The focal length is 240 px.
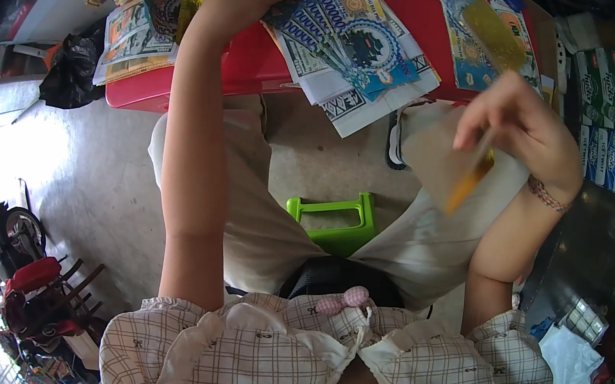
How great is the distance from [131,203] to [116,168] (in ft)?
0.680

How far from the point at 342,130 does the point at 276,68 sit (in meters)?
0.092

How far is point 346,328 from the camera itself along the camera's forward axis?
195 mm

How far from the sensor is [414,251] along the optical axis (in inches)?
13.82

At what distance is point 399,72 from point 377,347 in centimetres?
24.7

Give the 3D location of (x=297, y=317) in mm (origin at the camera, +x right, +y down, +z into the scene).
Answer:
(-11, 131, 221)

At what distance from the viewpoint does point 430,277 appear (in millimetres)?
337

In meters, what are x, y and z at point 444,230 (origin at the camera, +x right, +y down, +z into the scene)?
(0.209, 0.057, 0.314)

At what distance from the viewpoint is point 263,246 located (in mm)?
339

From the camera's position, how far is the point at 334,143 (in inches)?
28.37

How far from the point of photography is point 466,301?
0.857ft

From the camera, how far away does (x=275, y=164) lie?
76.4cm

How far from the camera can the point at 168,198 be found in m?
0.214

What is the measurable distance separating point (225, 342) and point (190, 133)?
0.591 feet

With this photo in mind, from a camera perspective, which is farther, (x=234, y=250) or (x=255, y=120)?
(x=255, y=120)

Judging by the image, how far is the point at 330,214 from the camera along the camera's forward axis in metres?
0.800

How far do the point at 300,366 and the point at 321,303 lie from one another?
0.236ft

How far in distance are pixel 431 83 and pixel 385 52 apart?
5.8 centimetres

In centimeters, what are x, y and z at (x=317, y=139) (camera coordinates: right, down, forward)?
(3.1, -16.4, 72.4)
